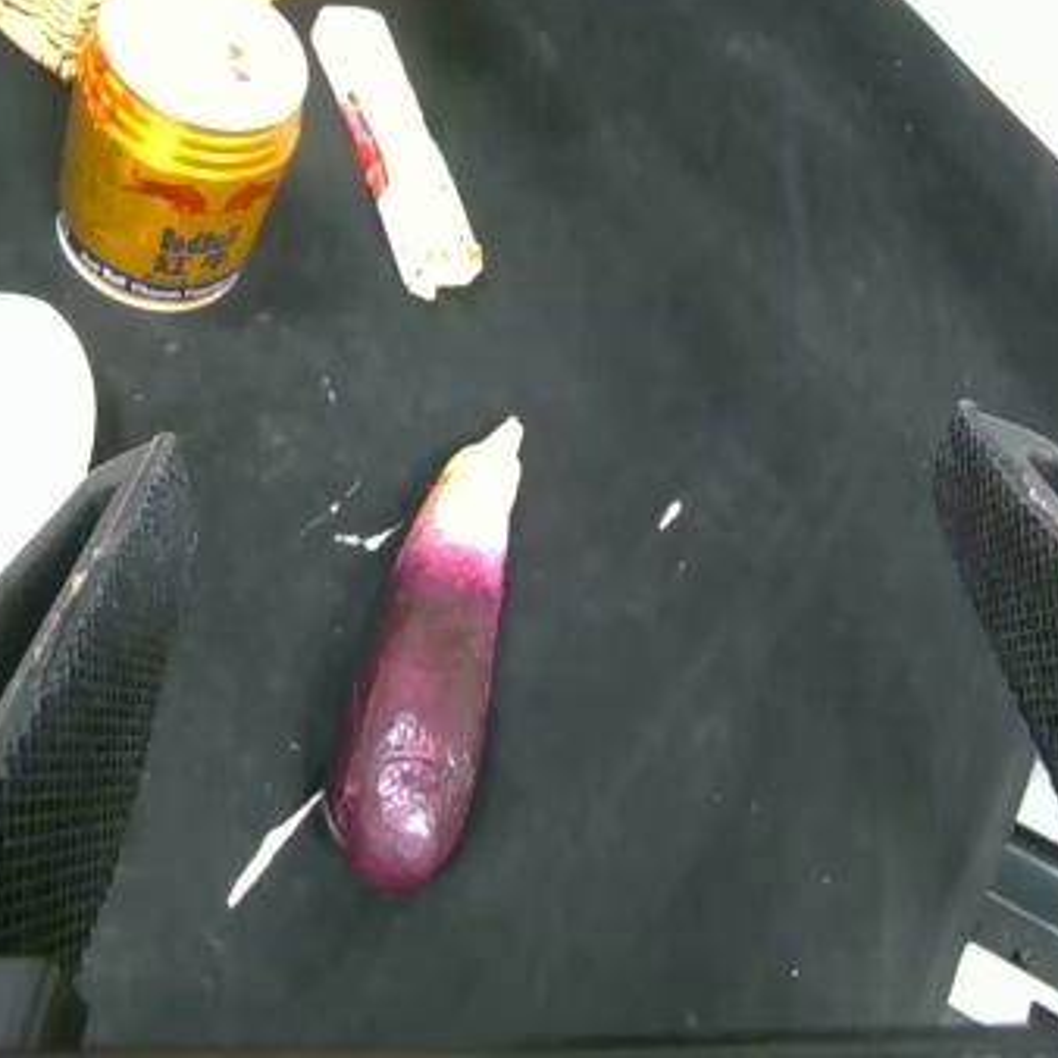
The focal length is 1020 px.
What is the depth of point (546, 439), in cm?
39.0
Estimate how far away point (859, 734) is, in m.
0.401
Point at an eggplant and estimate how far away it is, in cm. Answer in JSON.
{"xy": [430, 671], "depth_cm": 28.9}
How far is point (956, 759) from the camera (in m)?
0.421
